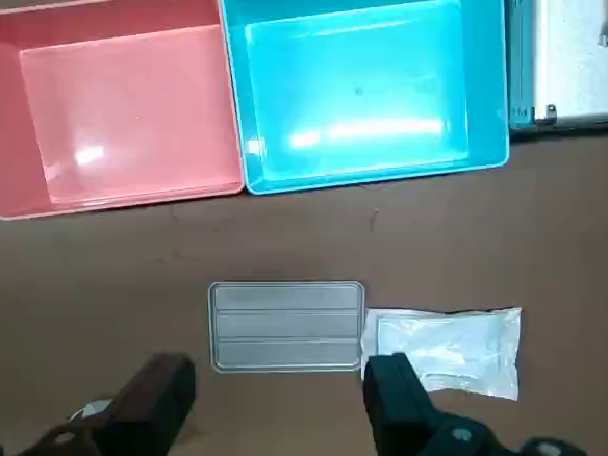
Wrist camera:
Report the depth value at the point at (500, 340). Report lengths in centimeters. Tell me briefly. Answer: 59.3 cm or so.
Need depth of the point at (110, 238) from the camera. Report lengths in centimeters. Tell me briefly. Answer: Approximately 60.6 cm.
The point at (230, 112) — depth (centimeters)? Tell me briefly. Answer: Maybe 57.5 cm.
If you measured straight from the point at (500, 340) to the point at (230, 112) with a ruler, what would you get (centimeters)? Tell me briefly. Answer: That's roughly 51.8 cm.
